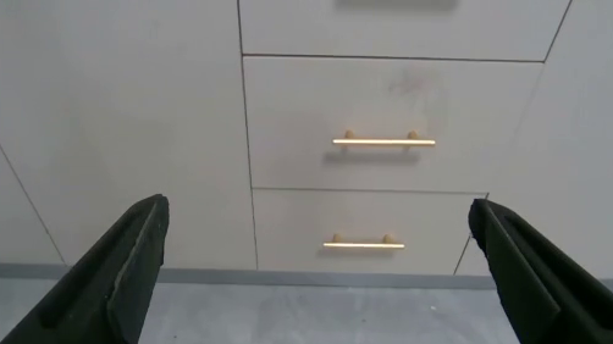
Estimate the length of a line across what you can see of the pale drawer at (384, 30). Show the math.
Real size ≈ 41.3 cm
Endpoints: (242, 30), (556, 30)
Size in pixels = 556 − 242 = 314 px
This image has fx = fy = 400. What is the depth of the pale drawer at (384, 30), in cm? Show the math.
Depth = focal length × real size ÷ size in pixels = 400 × 41.3 ÷ 314 = 52.6 cm
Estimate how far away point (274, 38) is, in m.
0.531
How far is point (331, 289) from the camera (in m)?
0.861
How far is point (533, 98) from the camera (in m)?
0.588
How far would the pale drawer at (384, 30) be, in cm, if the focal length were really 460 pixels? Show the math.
Depth = focal length × real size ÷ size in pixels = 460 × 41.3 ÷ 314 = 60.5 cm
